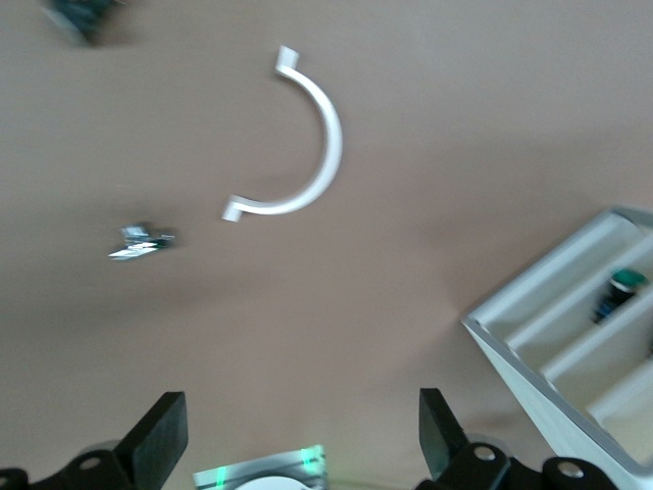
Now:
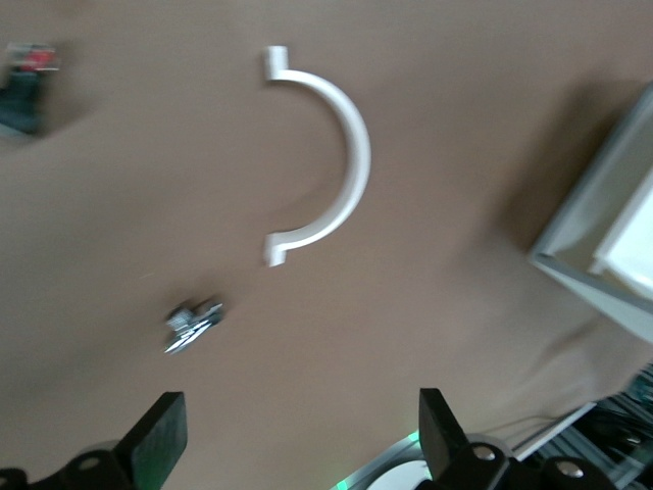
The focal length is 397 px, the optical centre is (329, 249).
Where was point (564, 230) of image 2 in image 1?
[499, 305]
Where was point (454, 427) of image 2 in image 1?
on the gripper
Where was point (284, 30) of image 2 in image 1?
[302, 41]
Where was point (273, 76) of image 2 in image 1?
[280, 69]
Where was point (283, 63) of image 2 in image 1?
[291, 64]
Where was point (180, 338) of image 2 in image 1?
[126, 248]
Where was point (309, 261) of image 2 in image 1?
[260, 233]
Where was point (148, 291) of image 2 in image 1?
[119, 198]
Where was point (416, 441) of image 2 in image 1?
[308, 460]
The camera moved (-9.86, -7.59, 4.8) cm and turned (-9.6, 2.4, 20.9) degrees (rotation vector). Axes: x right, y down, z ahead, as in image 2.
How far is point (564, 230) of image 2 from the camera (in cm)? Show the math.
Same point in image 1: (499, 305)
Lens distortion: small
Corrected for the turn = (499, 305) rotated by (9.6, -2.4, -20.9) degrees = (477, 179)
Disparity in x = 477 - 564 = -87 px
Pixels from centre = 477 - 329 = 148 px
Depth = (focal length * move right - pixels from centre * move ahead) / disparity = (397 * (-9.86) - 148 * 4.8) / (-87) = (-3914.42 - 710.4) / (-87) = -4624.82 / (-87) = 53.2 cm
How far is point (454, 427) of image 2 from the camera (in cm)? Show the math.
Same point in image 1: it moves with the camera, so can't triangulate
Estimated depth ~ 12.0 cm
